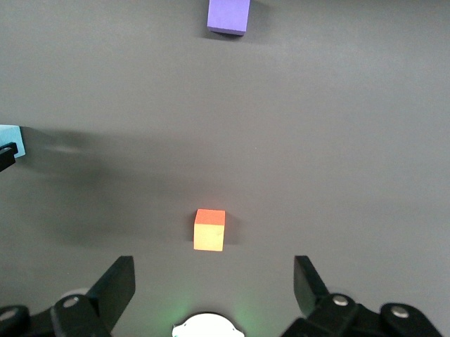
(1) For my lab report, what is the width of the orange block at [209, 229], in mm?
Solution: 62 millimeters
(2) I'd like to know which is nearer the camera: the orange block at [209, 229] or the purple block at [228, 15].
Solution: the purple block
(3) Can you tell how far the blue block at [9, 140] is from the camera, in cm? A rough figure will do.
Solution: 50 centimeters
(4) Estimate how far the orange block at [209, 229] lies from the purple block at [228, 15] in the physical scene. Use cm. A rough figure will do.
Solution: 38 centimeters
